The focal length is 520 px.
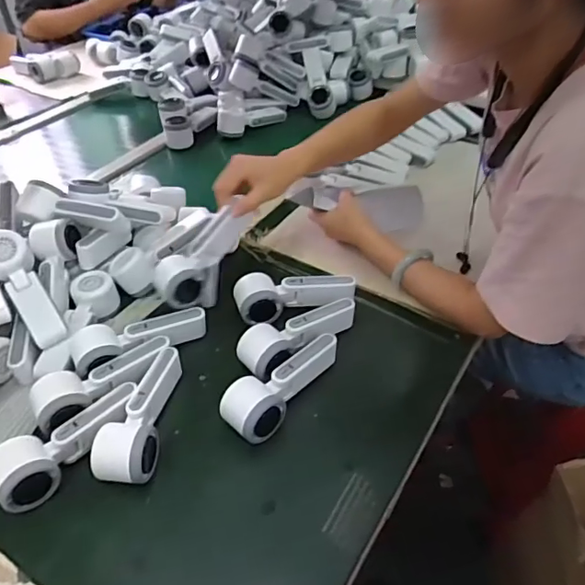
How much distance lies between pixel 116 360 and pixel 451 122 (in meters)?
0.838

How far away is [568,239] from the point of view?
52.8cm

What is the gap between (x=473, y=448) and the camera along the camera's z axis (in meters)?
1.222

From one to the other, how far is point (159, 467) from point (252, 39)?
1.011m

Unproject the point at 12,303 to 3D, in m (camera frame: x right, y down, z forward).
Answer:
(-0.354, 0.013, 0.662)

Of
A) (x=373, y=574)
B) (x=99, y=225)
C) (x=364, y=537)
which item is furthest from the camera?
(x=373, y=574)

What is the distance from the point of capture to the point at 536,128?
561 millimetres

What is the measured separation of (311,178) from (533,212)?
472mm

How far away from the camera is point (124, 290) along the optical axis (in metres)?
0.747

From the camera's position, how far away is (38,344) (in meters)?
0.654

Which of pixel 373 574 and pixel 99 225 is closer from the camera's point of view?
pixel 99 225

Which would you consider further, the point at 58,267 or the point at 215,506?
the point at 58,267

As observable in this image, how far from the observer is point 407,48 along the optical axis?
118.0cm

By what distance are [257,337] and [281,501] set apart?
0.626 ft

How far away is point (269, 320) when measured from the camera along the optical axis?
2.309 feet

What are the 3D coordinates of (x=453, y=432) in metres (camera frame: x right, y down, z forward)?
(0.390, 0.339, 1.265)

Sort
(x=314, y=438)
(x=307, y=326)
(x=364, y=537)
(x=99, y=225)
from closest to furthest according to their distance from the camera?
(x=364, y=537) < (x=314, y=438) < (x=307, y=326) < (x=99, y=225)

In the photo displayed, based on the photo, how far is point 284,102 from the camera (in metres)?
1.218

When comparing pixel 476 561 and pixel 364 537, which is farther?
pixel 476 561

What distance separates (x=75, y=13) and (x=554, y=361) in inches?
66.04

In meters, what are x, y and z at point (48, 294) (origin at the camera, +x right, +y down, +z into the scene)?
(-0.321, 0.003, 0.689)

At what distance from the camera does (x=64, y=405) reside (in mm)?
581

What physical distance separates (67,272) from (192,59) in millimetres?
772
